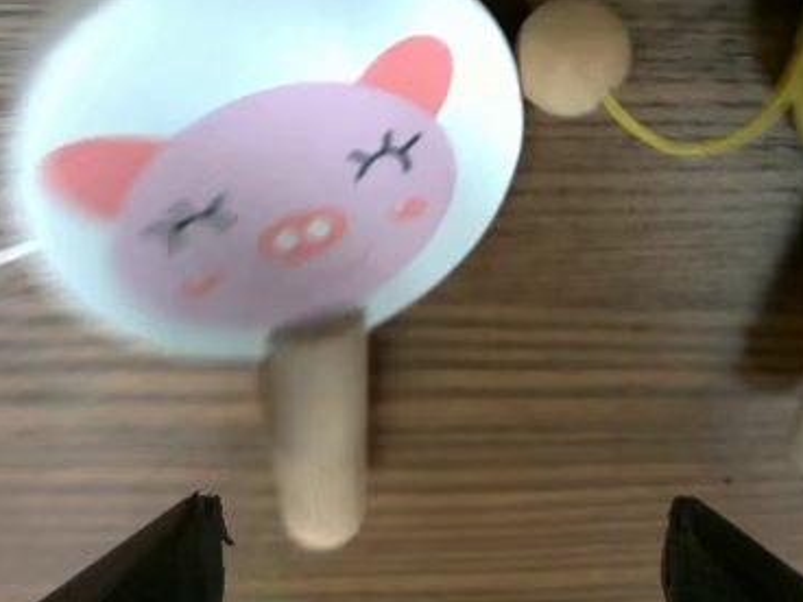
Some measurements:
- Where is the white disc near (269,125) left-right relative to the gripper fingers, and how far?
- Left by 1.5cm
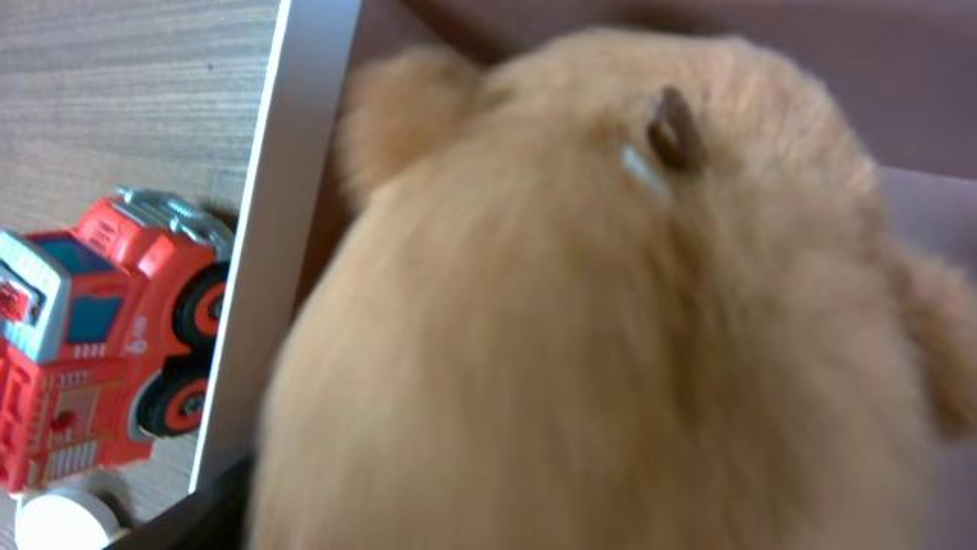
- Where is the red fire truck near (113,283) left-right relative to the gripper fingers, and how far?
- Left by 11.6cm
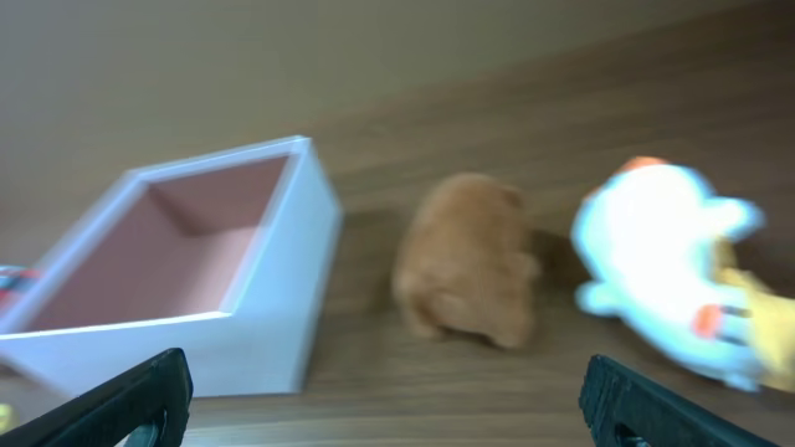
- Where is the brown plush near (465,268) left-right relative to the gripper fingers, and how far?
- Right by 3.9cm
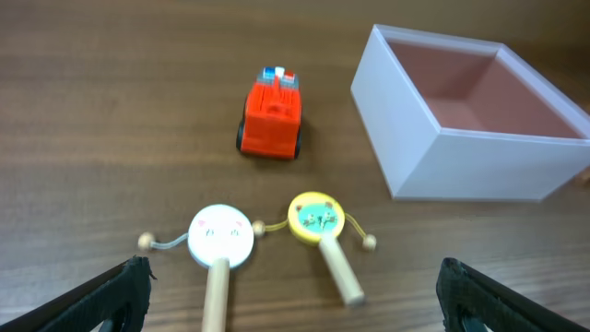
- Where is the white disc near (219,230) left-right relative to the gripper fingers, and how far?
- Left by 5.7cm
